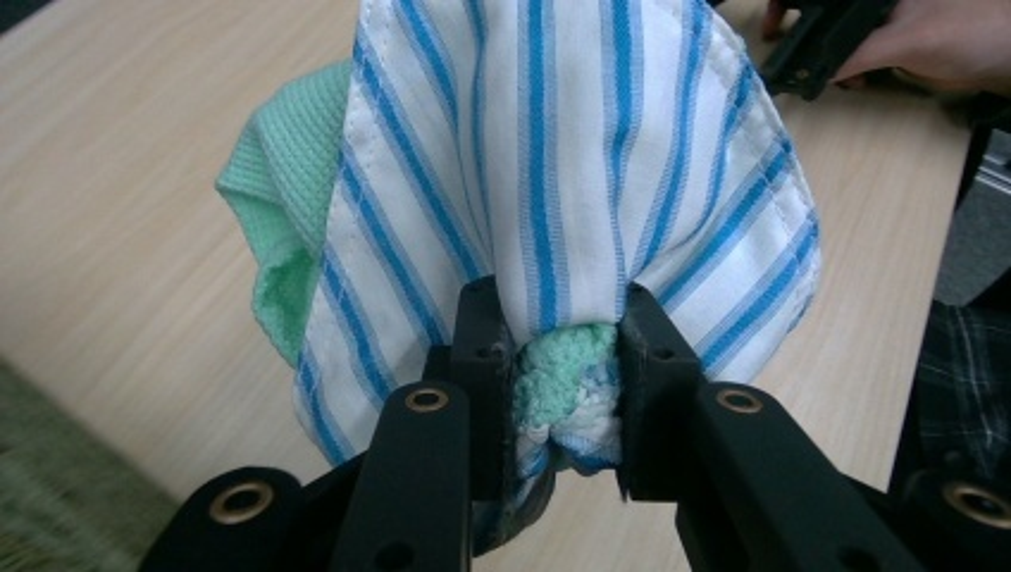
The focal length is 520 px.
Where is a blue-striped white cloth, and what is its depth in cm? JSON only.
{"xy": [571, 160], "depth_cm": 8.5}
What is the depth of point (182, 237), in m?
0.291
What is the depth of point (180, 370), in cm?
26.1
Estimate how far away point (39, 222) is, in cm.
29.0
